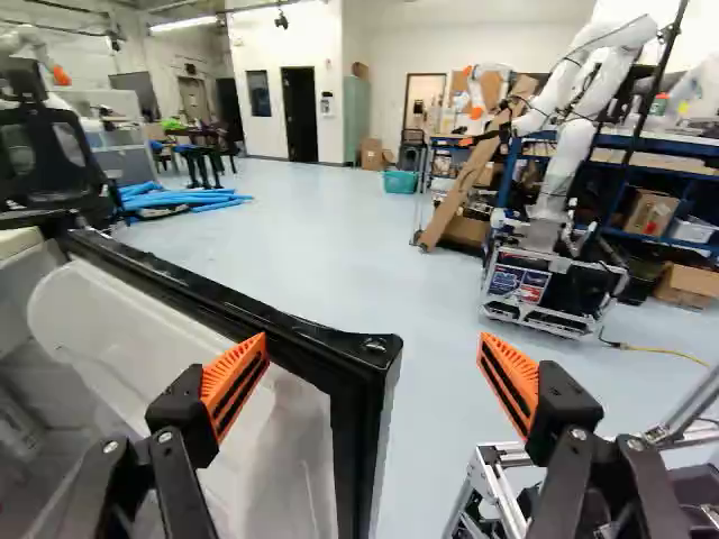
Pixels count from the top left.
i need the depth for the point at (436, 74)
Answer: About 19.7 feet
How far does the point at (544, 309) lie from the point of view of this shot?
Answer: About 4.4 feet
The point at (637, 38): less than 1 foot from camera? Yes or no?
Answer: No
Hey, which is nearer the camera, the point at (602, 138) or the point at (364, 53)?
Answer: The point at (602, 138)
